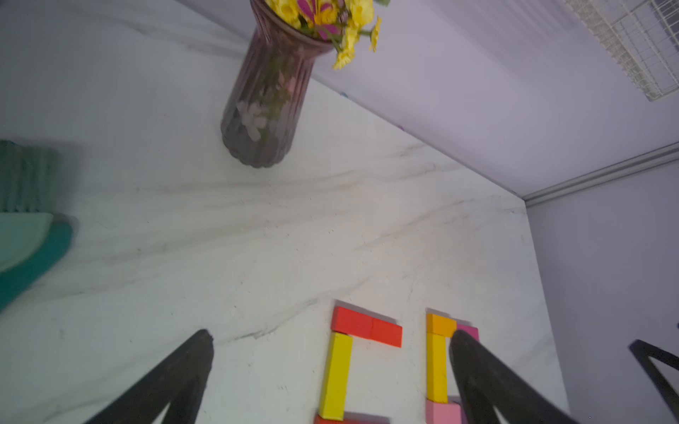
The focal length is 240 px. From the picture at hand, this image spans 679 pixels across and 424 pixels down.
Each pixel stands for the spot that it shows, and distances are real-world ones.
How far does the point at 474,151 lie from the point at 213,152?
626 millimetres

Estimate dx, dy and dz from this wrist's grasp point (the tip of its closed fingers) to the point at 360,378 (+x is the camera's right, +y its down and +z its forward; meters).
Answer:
(0.037, 0.175, 0.242)

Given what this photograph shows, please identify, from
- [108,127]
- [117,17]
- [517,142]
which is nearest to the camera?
[108,127]

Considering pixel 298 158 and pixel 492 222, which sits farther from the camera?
pixel 492 222

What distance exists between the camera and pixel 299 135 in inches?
16.61

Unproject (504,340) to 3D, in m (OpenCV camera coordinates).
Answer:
(0.360, 0.261, 0.504)

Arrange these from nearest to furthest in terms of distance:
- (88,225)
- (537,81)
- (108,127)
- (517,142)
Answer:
(88,225) < (108,127) < (537,81) < (517,142)

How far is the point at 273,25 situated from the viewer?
179 mm

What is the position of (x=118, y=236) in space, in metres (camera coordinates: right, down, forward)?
(-0.239, 0.029, 0.264)

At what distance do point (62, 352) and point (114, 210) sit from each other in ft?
0.43

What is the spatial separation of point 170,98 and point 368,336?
0.43 m

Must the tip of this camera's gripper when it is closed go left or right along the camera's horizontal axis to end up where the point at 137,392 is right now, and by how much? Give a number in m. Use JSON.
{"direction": "left", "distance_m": 0.053}

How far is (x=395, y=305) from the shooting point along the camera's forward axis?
1.324ft

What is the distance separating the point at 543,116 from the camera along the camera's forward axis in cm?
53.3

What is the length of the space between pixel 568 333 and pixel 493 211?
0.34 metres

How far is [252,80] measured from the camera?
9.87 inches

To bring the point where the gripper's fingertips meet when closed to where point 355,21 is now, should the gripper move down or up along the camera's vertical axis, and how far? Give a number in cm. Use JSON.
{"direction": "up", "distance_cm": 17.3}

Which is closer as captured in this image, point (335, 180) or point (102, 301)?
point (102, 301)

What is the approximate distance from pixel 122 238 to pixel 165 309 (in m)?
0.09

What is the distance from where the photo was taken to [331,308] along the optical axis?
35.0 cm

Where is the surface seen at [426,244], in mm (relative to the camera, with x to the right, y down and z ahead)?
(188, 67, 486)

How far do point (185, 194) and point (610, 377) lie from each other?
92.1cm

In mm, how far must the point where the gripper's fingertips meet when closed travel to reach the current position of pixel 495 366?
55

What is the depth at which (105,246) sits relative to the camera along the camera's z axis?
0.26 metres

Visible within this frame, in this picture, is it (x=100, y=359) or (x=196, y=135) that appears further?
(x=196, y=135)

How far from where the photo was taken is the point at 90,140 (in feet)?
0.92

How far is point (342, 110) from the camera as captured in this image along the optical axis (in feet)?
1.61
